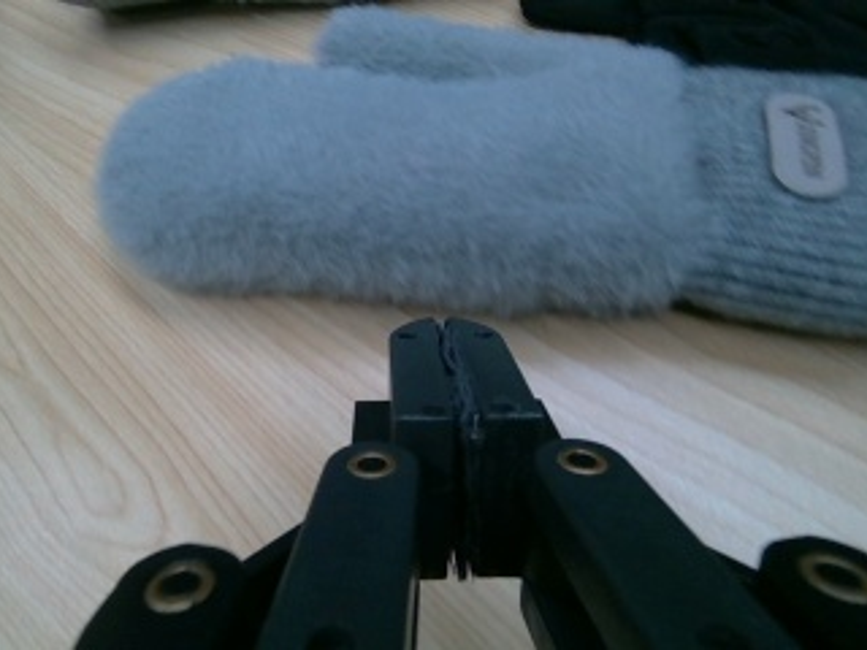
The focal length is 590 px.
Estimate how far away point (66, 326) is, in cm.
17.1
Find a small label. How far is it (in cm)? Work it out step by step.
Position in the image: (806, 150)
Edges: (770, 151), (842, 139)
Apparent size = sqrt((842 - 770)^2 + (151 - 139)^2) = 73 px
Actual size: about 1.7 cm
Depth = focal length * actual size / apparent size = 590 * 1.7 / 73 = 13.7 cm
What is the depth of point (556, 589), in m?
0.067
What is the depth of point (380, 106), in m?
0.159
